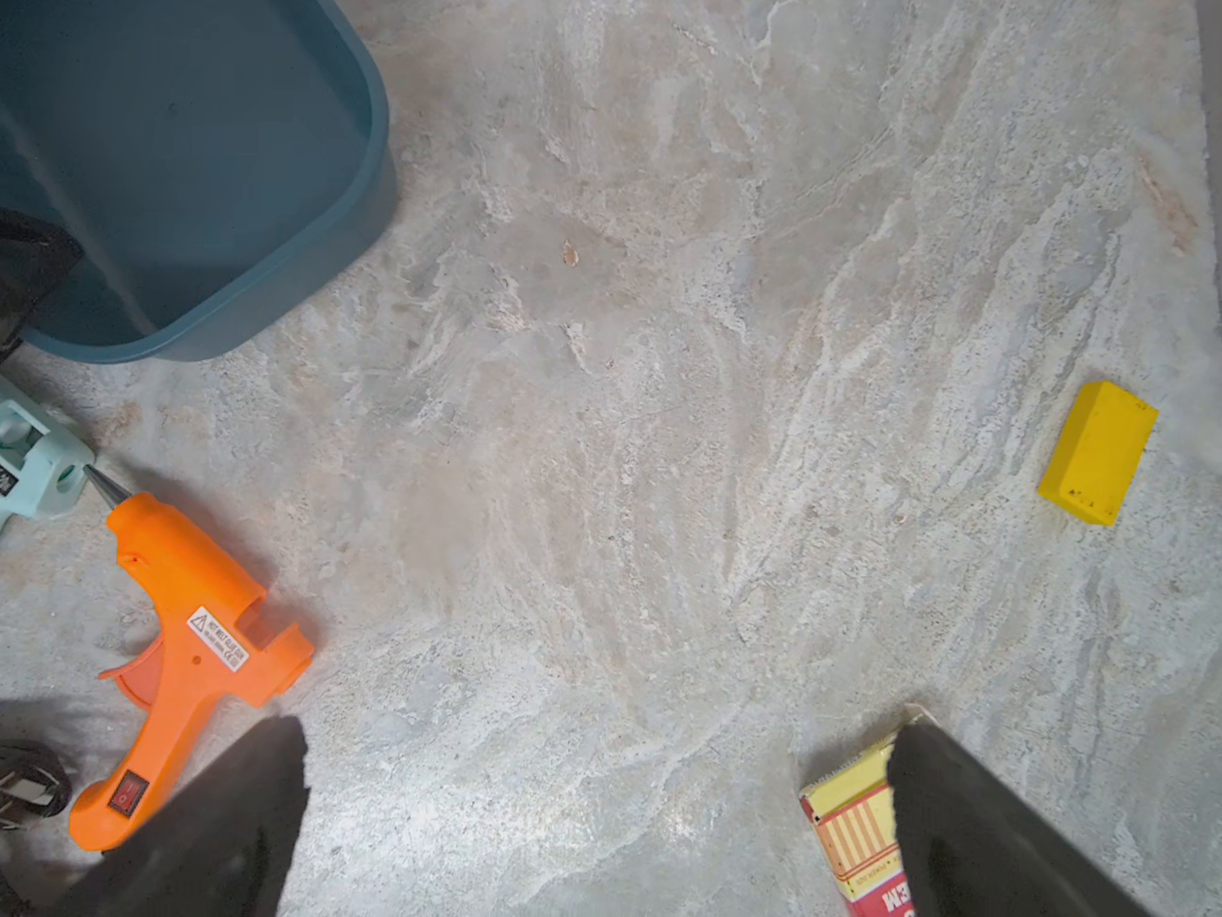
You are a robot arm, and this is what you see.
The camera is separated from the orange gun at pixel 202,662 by 27.0 cm.
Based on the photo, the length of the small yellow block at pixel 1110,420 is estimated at 6.3 cm.
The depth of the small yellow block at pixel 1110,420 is 30.6 cm.
